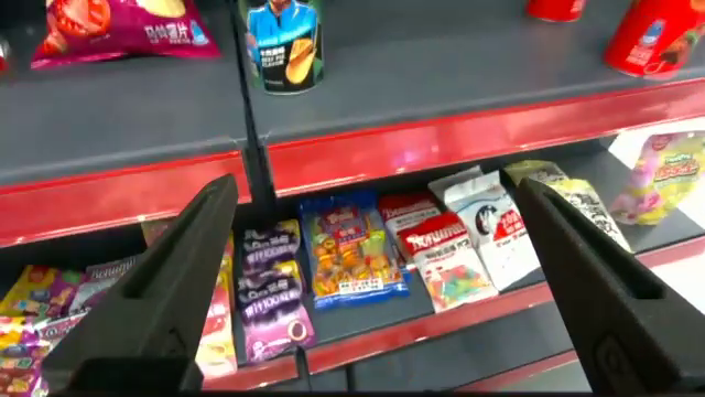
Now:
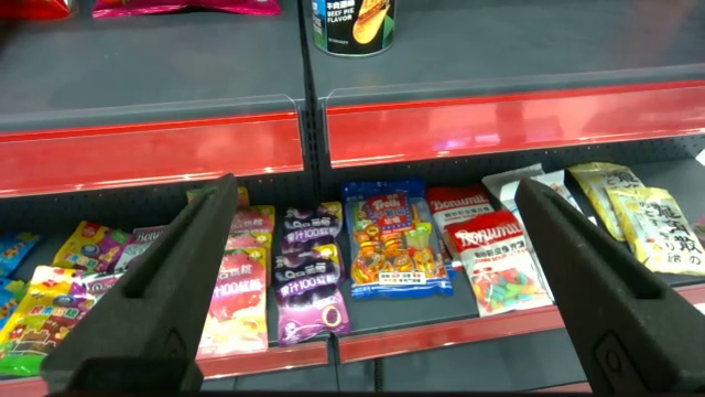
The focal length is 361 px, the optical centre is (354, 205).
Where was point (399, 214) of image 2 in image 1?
[353, 225]
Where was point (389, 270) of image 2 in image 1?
[348, 280]
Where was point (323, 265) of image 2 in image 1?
[285, 282]
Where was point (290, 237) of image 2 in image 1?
[250, 258]
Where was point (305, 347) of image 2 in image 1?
[274, 364]
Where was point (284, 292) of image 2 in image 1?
[249, 313]
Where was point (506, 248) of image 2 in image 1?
[453, 247]
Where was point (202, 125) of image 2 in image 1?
[153, 169]
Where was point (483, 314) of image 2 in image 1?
[438, 311]
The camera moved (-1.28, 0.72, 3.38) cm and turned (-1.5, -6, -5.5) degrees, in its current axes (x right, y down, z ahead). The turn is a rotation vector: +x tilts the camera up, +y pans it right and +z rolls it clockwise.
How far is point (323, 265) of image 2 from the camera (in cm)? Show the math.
Match in image 1: (285, 282)
Lens distortion: small
Without the rotation = (285, 282) rotated by (1.5, 6, 5.5) degrees = (317, 266)
Parallax in x = 317 − 323 = -6 px, too small to triangulate
Depth ≈ 61.2 cm
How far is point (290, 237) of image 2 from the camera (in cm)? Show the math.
Match in image 1: (250, 258)
Lens distortion: small
Without the rotation = (250, 258) rotated by (1.5, 6, 5.5) degrees = (286, 239)
Parallax in x = 286 − 290 = -4 px, too small to triangulate
Depth ≈ 65.0 cm
